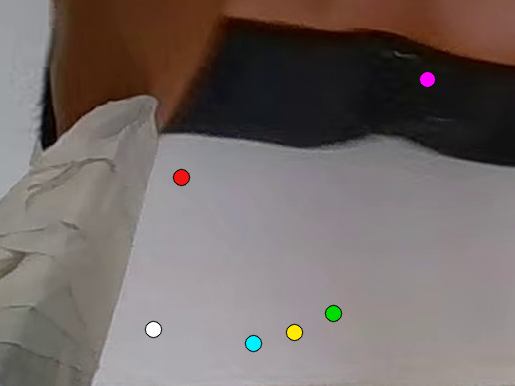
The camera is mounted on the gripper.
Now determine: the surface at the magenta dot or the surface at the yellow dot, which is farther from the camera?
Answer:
The surface at the yellow dot.
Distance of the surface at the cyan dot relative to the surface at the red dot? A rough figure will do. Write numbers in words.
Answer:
Fifty-four millimetres.
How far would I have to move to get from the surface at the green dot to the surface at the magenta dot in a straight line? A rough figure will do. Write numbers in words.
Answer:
Eighty-three millimetres.
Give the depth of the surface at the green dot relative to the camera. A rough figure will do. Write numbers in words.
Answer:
Two hundred forty-two millimetres.
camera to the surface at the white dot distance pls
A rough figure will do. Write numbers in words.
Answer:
Two hundred thirty millimetres.
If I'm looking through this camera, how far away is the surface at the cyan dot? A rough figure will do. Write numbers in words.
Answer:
Two hundred thirty-five millimetres.
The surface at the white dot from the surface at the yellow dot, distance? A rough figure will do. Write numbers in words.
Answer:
Forty-one millimetres.
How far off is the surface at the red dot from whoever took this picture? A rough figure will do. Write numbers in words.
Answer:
Two hundred forty-three millimetres.
